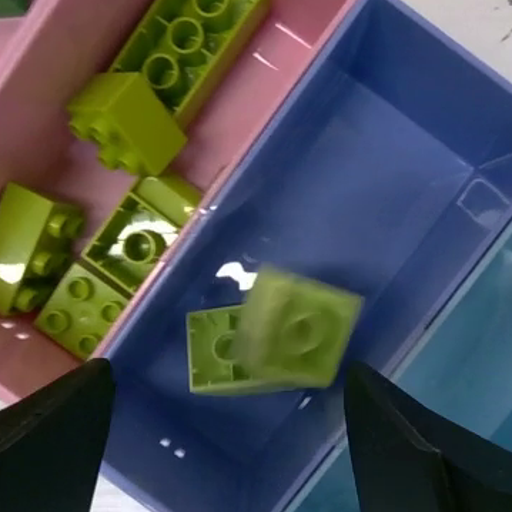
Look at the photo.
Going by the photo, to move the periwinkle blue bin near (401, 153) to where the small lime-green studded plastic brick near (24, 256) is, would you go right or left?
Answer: left
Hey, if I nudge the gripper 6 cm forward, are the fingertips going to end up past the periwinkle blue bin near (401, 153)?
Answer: no
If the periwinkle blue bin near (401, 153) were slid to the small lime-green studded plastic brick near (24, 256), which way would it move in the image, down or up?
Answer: down
